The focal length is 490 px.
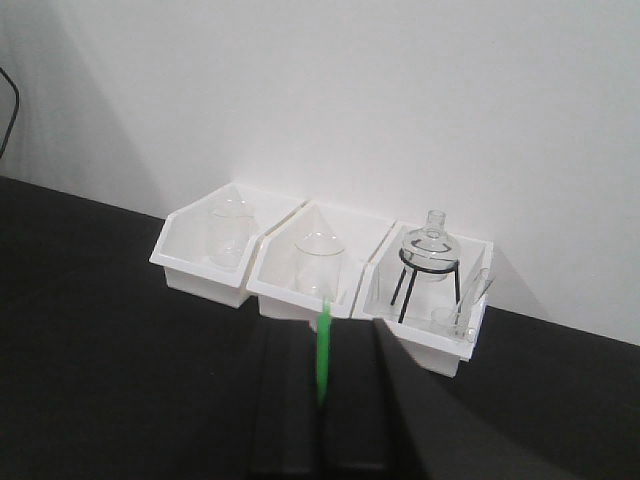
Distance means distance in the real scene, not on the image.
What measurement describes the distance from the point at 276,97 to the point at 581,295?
1.901ft

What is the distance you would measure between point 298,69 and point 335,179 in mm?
191

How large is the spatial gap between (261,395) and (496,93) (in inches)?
27.94

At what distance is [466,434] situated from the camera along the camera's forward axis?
0.243 feet

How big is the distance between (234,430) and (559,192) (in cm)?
74.7

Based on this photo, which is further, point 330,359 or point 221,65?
point 221,65

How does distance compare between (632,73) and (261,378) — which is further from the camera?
(632,73)

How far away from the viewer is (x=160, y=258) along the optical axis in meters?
0.75

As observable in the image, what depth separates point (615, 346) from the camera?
2.456 feet

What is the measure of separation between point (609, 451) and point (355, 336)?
602 millimetres

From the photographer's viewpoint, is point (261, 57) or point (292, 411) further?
point (261, 57)

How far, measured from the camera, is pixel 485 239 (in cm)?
79.2

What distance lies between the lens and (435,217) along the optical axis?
2.156 ft

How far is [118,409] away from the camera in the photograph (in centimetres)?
55.5

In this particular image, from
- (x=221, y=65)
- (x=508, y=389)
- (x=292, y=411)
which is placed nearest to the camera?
(x=292, y=411)

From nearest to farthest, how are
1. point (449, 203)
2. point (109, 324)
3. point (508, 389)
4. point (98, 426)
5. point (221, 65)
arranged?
point (98, 426) → point (508, 389) → point (109, 324) → point (449, 203) → point (221, 65)

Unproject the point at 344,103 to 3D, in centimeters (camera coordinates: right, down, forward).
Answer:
(4.2, -19.6, 79.8)

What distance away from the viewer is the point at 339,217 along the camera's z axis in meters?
0.86

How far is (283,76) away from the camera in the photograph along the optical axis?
0.82 m

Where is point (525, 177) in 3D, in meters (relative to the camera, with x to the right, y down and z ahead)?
(0.306, -0.071, 0.736)

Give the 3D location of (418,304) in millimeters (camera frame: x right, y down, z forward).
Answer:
(137, 109, 683)

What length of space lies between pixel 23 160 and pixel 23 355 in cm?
65.0

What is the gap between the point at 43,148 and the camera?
107.9 cm
